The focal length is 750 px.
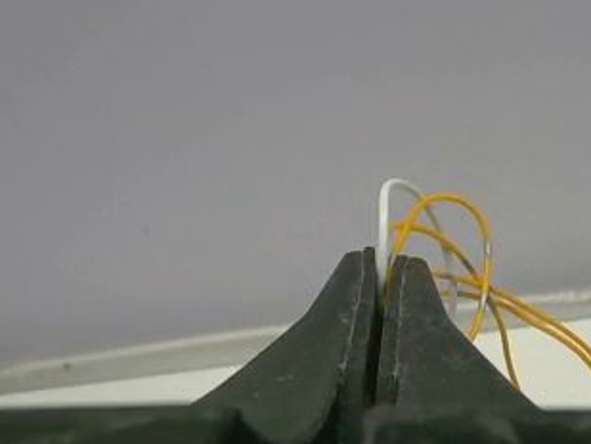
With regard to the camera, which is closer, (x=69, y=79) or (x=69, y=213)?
(x=69, y=79)

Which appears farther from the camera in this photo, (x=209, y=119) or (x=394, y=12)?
(x=209, y=119)

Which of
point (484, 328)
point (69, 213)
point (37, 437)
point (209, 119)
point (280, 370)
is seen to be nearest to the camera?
point (37, 437)

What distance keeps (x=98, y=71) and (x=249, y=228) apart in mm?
186

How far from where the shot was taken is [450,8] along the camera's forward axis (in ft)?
1.841

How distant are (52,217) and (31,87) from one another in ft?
0.389

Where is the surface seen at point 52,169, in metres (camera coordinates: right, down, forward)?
(-0.187, -0.042, 0.620)

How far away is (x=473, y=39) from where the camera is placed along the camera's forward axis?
577 millimetres

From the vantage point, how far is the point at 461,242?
27.79 inches

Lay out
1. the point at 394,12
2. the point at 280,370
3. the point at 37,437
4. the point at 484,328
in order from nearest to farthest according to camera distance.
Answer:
the point at 37,437, the point at 280,370, the point at 394,12, the point at 484,328

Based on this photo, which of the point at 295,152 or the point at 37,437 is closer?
the point at 37,437

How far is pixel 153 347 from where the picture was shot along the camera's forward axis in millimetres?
741

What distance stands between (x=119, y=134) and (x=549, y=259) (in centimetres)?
42.6

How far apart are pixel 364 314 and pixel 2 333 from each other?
67.3cm

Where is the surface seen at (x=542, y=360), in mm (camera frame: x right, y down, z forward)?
(233, 132, 687)

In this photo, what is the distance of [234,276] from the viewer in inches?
27.87

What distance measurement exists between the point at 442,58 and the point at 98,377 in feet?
1.377

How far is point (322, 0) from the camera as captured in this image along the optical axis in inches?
21.65

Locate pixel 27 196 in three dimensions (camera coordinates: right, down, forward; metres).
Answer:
(-0.209, -0.022, 0.633)

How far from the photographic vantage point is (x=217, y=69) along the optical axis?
1.897 ft

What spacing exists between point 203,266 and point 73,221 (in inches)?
4.60

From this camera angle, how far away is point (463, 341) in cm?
9.7

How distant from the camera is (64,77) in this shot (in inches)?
22.52
